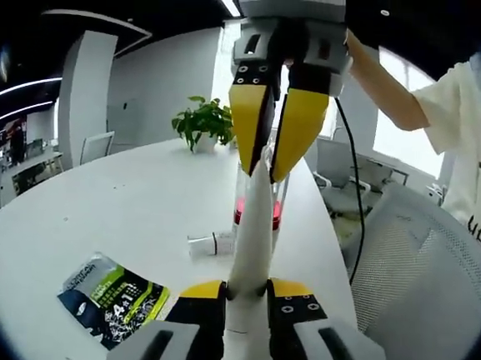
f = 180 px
Query: Reading this image like a line of Arabic text, which would you reach first, the green-and-black packet seen at (111, 296) or the white tube?
Result: the white tube
Query: If the column index for the white tube were accidentally copied from the green-and-black packet seen at (111, 296), would it be too small or too large, with columns numbered left to right?
Result: too small
Query: If the potted plant and the small white bottle seen at (209, 244) swapped places, would the potted plant look bigger to the camera afterward?
Result: yes
